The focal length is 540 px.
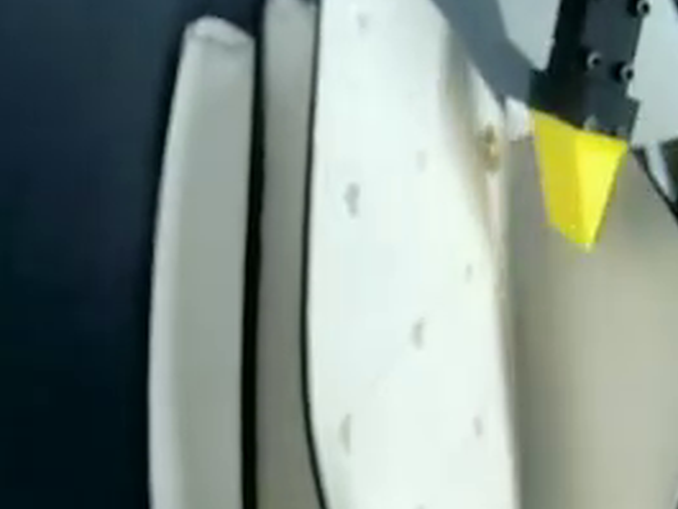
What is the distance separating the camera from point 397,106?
0.15 m

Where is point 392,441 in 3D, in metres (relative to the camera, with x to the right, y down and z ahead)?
(0.013, 0.044, 0.122)

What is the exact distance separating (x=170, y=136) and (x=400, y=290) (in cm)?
7.5

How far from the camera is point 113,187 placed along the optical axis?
0.13 metres

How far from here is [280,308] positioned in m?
0.15

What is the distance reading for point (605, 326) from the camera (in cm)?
18.0

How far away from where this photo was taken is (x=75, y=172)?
4.77 inches

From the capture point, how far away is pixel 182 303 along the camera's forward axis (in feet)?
0.44

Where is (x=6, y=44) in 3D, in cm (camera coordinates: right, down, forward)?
(-8.2, -5.6, 11.1)

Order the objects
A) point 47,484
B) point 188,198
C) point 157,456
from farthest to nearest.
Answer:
1. point 188,198
2. point 157,456
3. point 47,484

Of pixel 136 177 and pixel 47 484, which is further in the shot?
pixel 136 177

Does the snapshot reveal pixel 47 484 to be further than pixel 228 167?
No

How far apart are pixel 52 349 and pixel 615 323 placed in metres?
0.18

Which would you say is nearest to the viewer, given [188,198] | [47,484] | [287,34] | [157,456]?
[47,484]

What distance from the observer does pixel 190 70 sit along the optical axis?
0.15 meters

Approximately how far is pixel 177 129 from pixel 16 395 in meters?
0.08

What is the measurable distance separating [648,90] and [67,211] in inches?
22.83

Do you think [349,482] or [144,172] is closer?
[349,482]

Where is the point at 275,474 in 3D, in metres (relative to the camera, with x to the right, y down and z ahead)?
(-0.018, 0.059, 0.137)

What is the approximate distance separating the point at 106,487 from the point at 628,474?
169 millimetres

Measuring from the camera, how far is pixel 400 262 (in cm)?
13.8

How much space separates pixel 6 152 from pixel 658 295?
19.6cm

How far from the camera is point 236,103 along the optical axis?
0.17m
